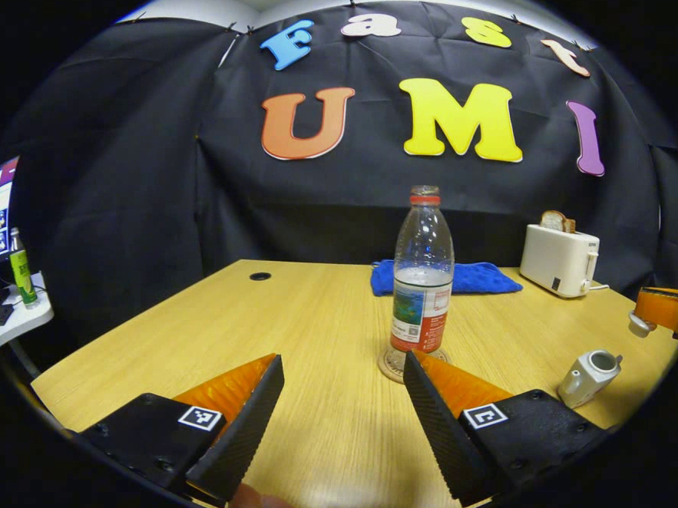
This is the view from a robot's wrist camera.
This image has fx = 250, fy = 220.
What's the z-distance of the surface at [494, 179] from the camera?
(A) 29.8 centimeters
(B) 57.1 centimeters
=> B
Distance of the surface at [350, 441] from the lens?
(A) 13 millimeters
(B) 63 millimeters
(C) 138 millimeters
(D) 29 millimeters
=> C
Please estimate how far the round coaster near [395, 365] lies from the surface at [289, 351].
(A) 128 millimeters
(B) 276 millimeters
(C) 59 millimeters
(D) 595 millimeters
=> A
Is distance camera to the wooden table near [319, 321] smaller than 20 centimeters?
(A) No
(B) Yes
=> A
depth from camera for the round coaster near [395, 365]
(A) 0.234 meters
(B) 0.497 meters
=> A
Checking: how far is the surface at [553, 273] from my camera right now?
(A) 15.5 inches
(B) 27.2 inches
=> A
